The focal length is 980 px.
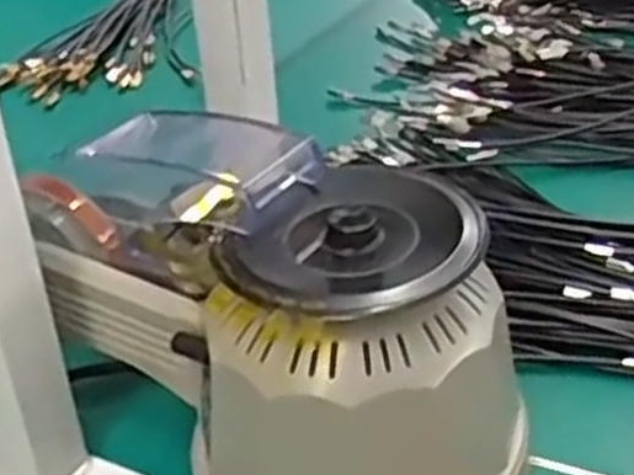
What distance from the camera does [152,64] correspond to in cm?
98.0

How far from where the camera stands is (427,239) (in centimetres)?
43.7

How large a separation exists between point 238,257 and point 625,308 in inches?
9.84

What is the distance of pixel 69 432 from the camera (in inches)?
20.00

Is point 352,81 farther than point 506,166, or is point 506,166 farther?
point 352,81

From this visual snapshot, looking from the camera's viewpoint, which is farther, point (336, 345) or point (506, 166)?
point (506, 166)

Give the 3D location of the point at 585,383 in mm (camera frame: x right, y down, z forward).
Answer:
(155, 86, 558)

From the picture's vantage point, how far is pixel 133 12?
104.8 centimetres

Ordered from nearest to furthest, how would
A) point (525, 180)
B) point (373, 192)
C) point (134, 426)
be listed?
point (373, 192), point (134, 426), point (525, 180)

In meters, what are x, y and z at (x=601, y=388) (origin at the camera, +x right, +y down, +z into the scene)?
(0.164, 0.089, 0.557)

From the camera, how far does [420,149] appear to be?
79.6 cm

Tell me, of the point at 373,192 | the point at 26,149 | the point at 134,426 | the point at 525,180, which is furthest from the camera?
the point at 26,149

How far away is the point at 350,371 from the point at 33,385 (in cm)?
15.9

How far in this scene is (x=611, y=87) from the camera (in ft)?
2.678

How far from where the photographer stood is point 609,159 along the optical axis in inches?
30.36

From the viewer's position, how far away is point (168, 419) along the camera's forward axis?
0.543 metres

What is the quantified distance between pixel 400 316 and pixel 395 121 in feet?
1.471

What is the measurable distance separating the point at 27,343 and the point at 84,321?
0.047m

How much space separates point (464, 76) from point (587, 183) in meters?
0.169

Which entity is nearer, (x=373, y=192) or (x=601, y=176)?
(x=373, y=192)

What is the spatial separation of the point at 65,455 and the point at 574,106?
507 millimetres

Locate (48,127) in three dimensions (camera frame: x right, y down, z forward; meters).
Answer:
(-0.225, -0.096, 0.903)

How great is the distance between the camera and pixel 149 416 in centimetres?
54.6
